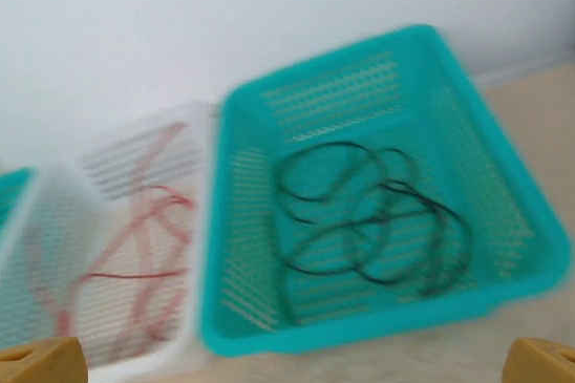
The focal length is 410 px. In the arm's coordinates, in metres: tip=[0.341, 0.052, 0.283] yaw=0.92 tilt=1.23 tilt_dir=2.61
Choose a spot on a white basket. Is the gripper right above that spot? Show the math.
White basket: pixel (135, 363)
Where the gripper would land: below the image
Offset right in the image ≈ -0.181 m
Offset up in the image ≈ 0.083 m
Image right, in the arm's axes = (cos(yaw), sin(yaw)) = (cos(0.92), sin(0.92)) = (0.606, 0.796)
Image up, in the arm's axes = (-sin(yaw), cos(yaw)) = (-0.796, 0.606)
Move = offset right * image right + offset up * image up = -0.181 * (0.606, 0.796) + 0.083 * (-0.796, 0.606) = (-0.176, -0.094) m
Target = tip + move = (0.341, 0.052) + (-0.176, -0.094) = (0.165, -0.042) m
Length of the move = sqrt((-0.176)^2 + (-0.094)^2) = 0.200 m
Lined up (within 0.02 m)? 0.200 >= 0.02, so no
